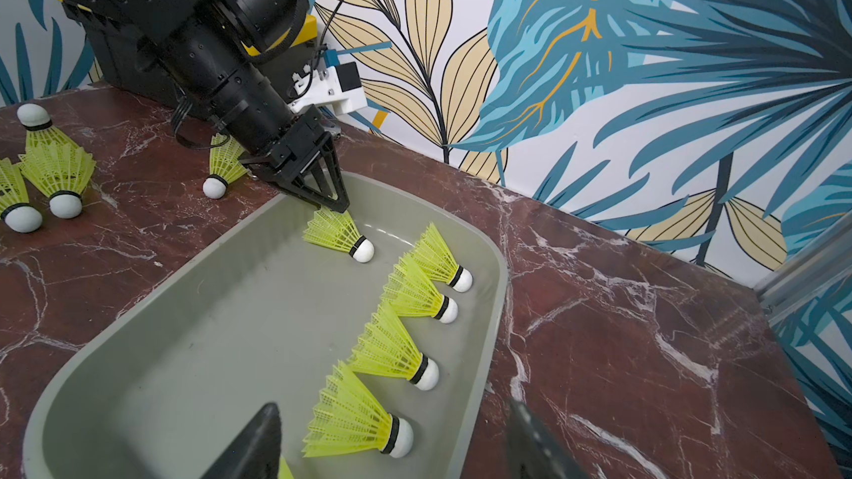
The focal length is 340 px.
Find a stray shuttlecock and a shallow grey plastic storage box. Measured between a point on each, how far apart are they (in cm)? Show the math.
Stray shuttlecock: pixel (332, 228), depth ~ 38.3 cm
Shallow grey plastic storage box: pixel (238, 336), depth ~ 31.7 cm
Difference in the image plane ~ 12.2 cm
Depth difference = 38.3 - 31.7 = 6.6 cm
Total distance = sqrt(difference in the image plane**2 + depth difference**2) = sqrt(12.2**2 + 6.6**2) = 13.9 cm
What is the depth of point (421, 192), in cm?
52.8
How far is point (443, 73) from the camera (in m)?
0.562
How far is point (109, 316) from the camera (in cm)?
31.4
